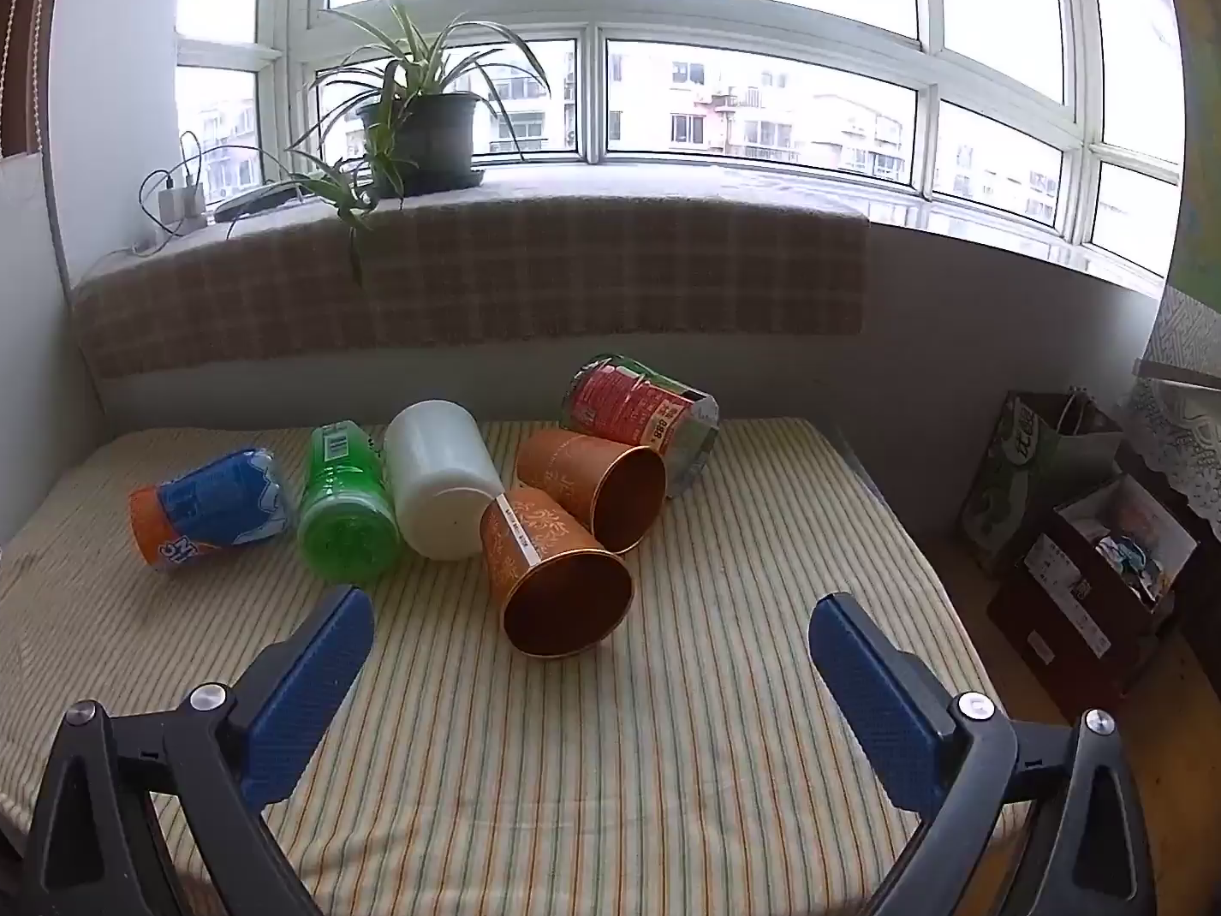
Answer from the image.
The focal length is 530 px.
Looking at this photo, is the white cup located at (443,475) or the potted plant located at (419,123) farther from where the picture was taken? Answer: the potted plant
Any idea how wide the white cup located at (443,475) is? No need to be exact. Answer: 7 cm
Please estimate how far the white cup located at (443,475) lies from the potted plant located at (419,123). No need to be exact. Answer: 43 cm
